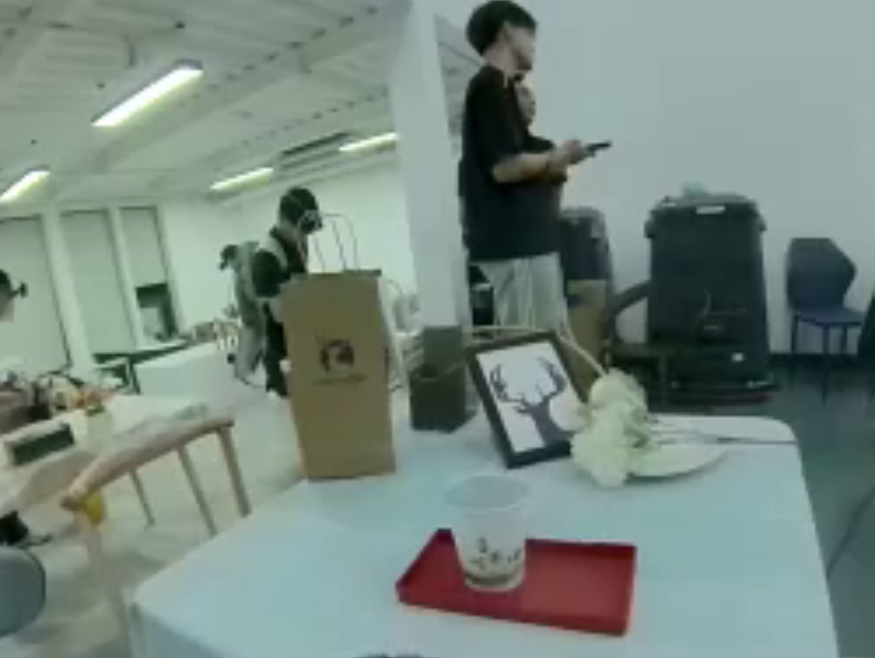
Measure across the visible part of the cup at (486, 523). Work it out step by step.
Physical size ≈ 10.1 cm
Endpoints: (486, 474), (486, 589)
Apparent size = 589 − 474 = 115 px
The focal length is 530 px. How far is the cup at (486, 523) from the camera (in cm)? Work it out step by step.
Depth = focal length × physical size / apparent size = 530 × 10.1 / 115 = 46.5 cm
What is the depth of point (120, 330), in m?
5.204
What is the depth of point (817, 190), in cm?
231.9
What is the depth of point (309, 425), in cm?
69.4
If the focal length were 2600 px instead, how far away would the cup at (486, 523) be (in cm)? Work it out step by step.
Depth = focal length × physical size / apparent size = 2600 × 10.1 / 115 = 228.3 cm
